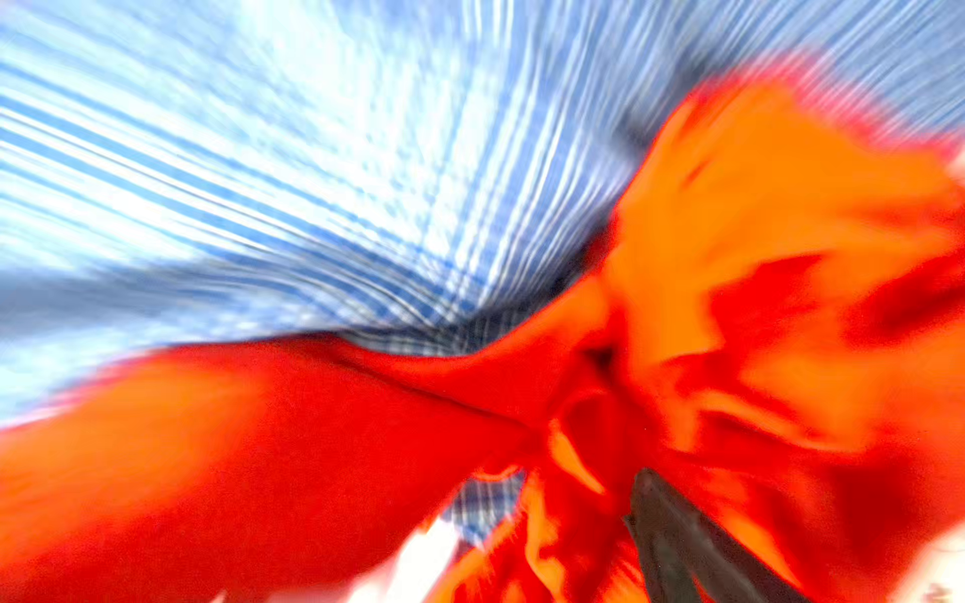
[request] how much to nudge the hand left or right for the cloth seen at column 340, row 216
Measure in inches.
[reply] Left by 1.1 inches
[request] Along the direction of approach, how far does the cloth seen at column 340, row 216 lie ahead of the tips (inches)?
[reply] 0.6 inches
